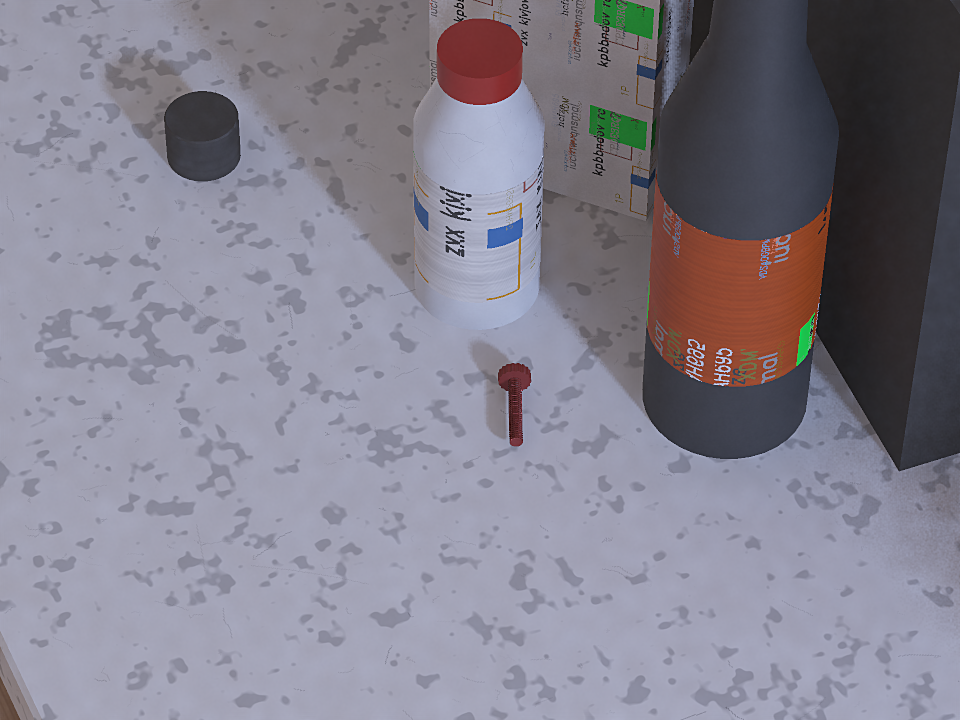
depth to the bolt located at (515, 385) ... 4.3 feet
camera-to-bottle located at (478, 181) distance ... 4.2 feet
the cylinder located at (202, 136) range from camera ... 4.5 feet
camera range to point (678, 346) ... 4.1 feet
